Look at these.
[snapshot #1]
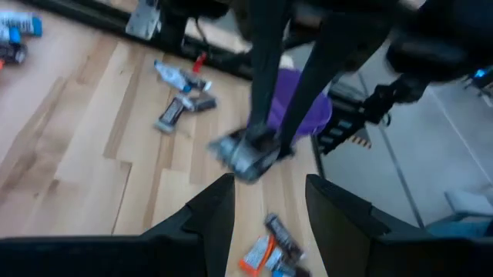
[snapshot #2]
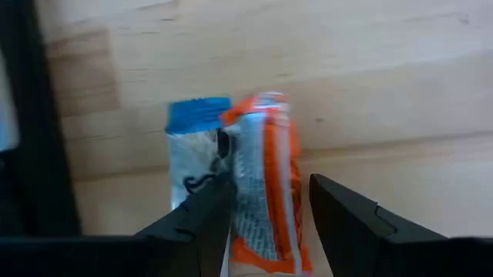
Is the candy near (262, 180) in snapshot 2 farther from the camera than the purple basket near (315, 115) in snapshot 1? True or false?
False
